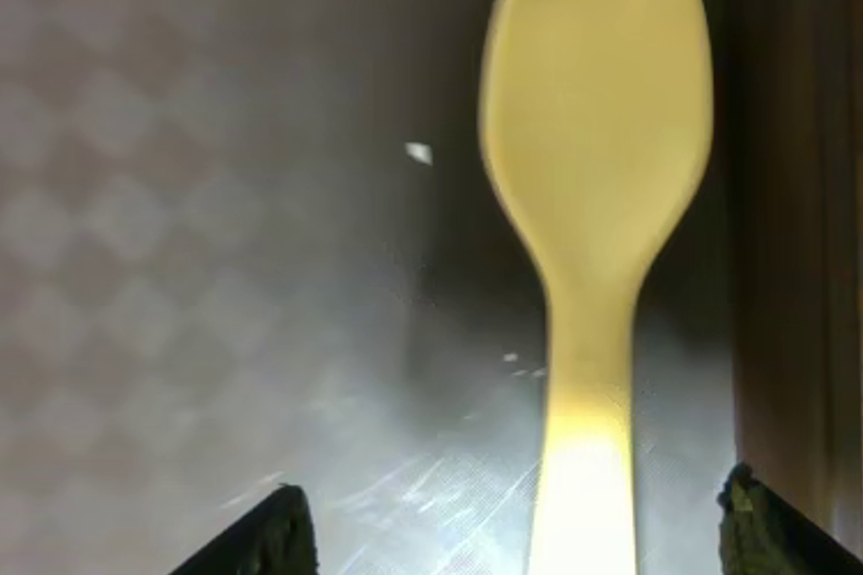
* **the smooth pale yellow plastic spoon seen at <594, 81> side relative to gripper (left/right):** right
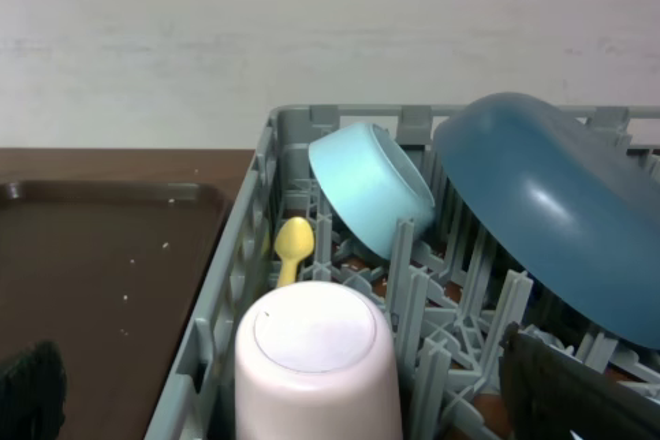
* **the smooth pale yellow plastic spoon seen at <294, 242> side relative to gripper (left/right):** right
